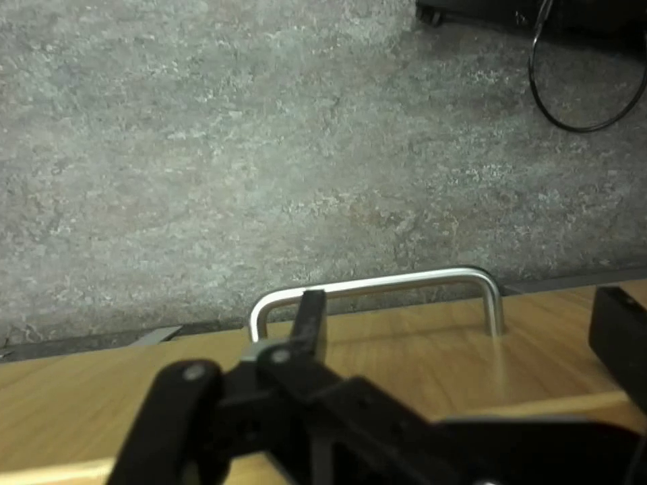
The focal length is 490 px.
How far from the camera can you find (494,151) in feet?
3.039

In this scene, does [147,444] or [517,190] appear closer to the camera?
[147,444]

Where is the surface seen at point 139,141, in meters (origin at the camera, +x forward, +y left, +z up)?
(0.975, 0.348, 0.194)

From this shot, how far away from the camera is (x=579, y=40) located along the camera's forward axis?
883mm

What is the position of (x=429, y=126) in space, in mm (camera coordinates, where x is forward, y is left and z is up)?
(934, -203, 222)

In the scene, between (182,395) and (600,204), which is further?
(600,204)

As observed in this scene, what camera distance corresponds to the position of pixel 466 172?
3.062 ft

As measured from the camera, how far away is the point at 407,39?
92.7 centimetres

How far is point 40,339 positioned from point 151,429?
1.068 m

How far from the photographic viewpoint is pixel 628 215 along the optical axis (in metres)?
0.916

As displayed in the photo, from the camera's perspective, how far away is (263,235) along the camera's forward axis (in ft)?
3.179

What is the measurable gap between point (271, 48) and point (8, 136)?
528mm

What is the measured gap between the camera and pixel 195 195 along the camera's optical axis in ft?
3.195

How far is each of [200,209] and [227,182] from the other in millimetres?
74

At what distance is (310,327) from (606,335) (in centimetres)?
9.1

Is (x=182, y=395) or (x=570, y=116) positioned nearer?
(x=182, y=395)

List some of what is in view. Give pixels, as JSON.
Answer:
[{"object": "handle", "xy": [401, 279]}]

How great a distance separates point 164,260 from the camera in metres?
0.985
